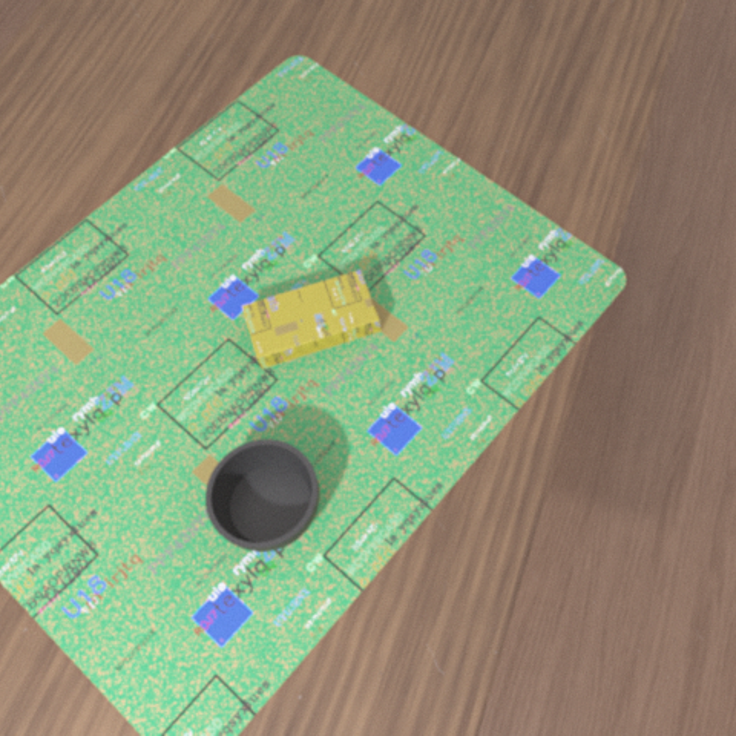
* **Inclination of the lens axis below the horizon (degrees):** 65
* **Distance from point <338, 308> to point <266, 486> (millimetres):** 143
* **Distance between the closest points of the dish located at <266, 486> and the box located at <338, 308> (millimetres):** 69
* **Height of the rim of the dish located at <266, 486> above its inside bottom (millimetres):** 30
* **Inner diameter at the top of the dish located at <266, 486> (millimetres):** 67
